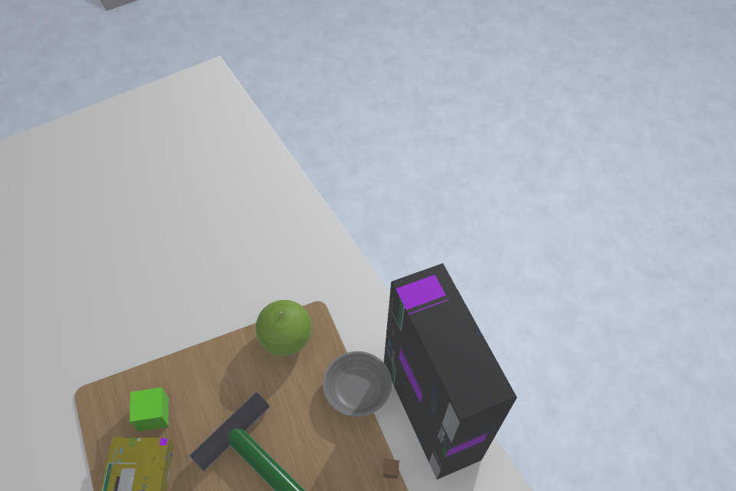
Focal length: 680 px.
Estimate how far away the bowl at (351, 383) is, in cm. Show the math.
Physical size ≈ 8.9 cm
Endpoints: (323, 383), (391, 383)
Size in the image = 391 - 323 = 68 px
Depth = focal length * physical size / size in the image = 680 * 8.9 / 68 = 89.0 cm
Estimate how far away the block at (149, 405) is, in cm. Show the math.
Physical size ≈ 5.0 cm
Endpoints: (149, 389), (149, 429)
Size in the image = 429 - 389 = 40 px
Depth = focal length * physical size / size in the image = 680 * 5.0 / 40 = 85.0 cm
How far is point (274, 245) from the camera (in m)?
1.029
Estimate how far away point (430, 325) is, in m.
0.712
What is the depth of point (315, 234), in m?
1.041
